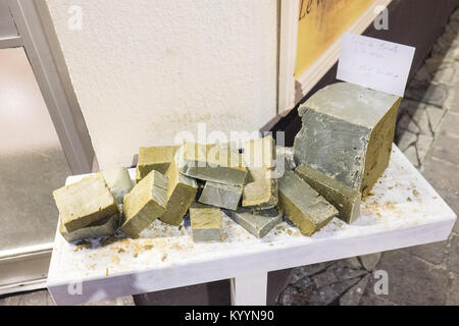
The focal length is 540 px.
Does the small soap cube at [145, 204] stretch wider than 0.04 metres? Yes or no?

Yes

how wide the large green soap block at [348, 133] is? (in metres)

roughly 0.172 metres

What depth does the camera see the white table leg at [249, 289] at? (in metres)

About 1.167 metres from the camera.

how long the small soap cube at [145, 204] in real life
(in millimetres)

I'd put the small soap cube at [145, 204] at 128 millimetres.

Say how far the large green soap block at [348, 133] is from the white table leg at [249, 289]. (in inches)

Looks like 16.3 inches.

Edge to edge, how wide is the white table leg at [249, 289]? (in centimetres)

I'd say 6.9 centimetres.

